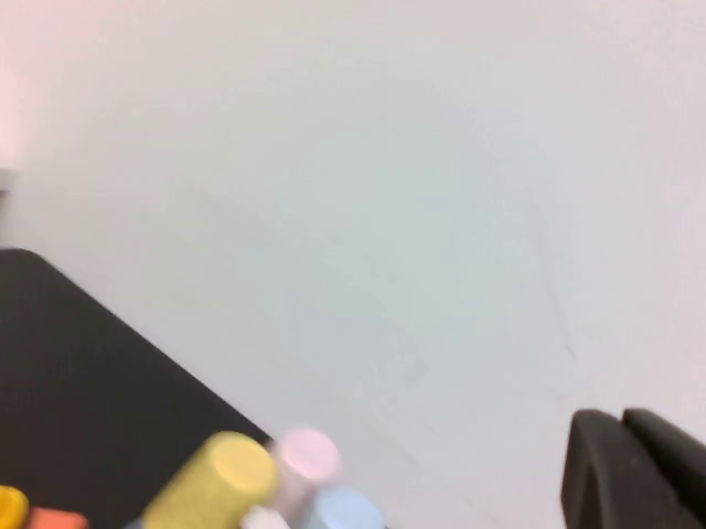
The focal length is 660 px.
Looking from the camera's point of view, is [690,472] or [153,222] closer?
[690,472]

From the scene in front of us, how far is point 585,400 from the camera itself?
0.547m

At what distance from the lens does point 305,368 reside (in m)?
0.670

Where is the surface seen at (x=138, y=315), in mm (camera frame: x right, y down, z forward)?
(-237, 50, 769)

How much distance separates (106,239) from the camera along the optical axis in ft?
2.565

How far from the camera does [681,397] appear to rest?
20.27 inches

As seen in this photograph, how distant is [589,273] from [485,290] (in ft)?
0.279

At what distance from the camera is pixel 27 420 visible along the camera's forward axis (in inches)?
22.84

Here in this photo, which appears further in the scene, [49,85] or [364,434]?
[49,85]

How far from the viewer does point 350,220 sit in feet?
2.061

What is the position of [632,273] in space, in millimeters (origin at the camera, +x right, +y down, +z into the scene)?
(222, 1, 518)

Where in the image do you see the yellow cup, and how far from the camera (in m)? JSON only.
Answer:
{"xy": [215, 479], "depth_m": 0.425}

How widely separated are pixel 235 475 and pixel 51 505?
17.7 centimetres

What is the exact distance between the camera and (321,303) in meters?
0.653

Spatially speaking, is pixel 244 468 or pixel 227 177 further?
pixel 227 177

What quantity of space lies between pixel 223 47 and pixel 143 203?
0.195 m

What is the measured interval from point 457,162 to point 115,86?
41.3cm

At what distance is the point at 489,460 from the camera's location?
592mm
